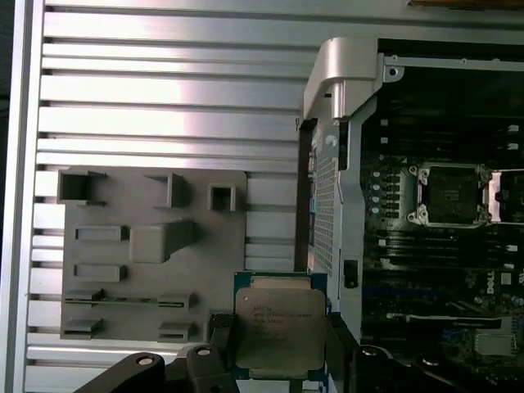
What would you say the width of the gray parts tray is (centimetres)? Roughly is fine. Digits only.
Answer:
22
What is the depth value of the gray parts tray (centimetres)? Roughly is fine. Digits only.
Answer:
25
